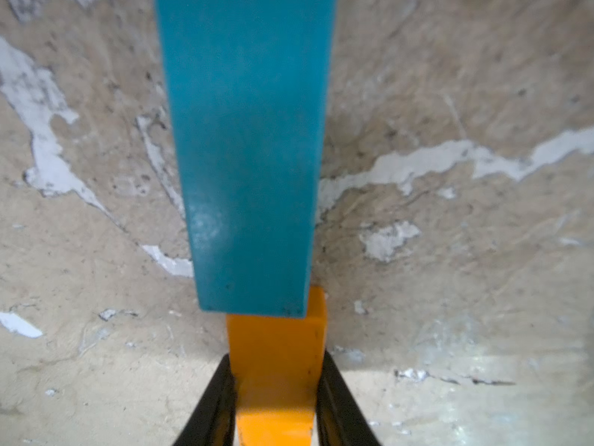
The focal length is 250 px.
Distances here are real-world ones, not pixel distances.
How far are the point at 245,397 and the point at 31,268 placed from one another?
0.084 meters

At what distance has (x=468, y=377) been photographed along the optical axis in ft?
0.331

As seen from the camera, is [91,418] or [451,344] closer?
[451,344]

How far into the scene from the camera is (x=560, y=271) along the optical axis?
3.13 inches

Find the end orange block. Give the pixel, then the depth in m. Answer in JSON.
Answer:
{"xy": [276, 336], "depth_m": 0.072}

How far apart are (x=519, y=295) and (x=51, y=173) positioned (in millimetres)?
141

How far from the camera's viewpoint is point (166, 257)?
77mm

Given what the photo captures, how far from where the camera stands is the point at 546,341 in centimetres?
9.2

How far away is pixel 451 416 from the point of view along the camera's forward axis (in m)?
0.112

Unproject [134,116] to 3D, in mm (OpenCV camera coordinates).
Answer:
(-40, -25, 59)

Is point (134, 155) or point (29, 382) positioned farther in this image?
point (29, 382)

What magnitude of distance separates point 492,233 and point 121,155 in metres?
0.102

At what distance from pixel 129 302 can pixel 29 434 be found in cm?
13.1

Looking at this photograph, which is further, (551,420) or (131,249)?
(551,420)

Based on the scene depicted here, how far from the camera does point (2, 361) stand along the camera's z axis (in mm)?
101

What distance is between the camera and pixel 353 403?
7.2 cm

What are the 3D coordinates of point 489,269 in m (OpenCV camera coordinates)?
(0.055, 0.013, 0.079)

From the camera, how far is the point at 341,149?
0.063 m
